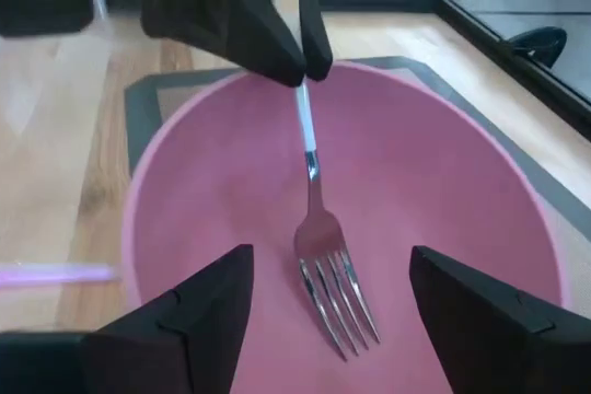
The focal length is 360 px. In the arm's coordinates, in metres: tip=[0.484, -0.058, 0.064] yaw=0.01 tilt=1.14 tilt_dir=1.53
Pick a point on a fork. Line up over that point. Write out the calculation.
Fork: at (325, 273)
Going straight down, the gripper lands at: (307, 349)
Offset right in the picture ≈ 0.008 m
Offset up in the picture ≈ 0.034 m
Picture right, in the arm's axes = (cos(yaw), sin(yaw)) = (cos(0.01), sin(0.01)) = (1.000, 0.010)
Picture up, in the arm's axes = (-sin(yaw), cos(yaw)) = (-0.010, 1.000)
Move = offset right × picture right + offset up × picture up = 0.008 × (1.000, 0.010) + 0.034 × (-0.010, 1.000) = (0.008, 0.034) m
Target = tip + move = (0.484, -0.058) + (0.008, 0.034) = (0.492, -0.024) m
Distance to move = √(0.008² + 0.034²) = 0.035 m
Lined up before moving (within 0.02 m)? 0.035 ≥ 0.02, so no
